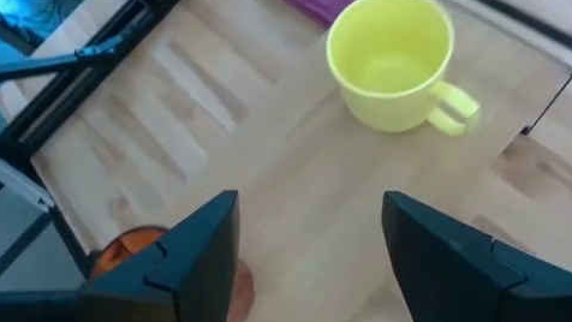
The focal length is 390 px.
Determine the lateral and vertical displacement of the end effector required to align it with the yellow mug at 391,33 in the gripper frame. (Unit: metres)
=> 0.07 m right / 0.03 m up
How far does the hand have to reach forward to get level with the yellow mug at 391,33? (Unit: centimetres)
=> approx. 22 cm
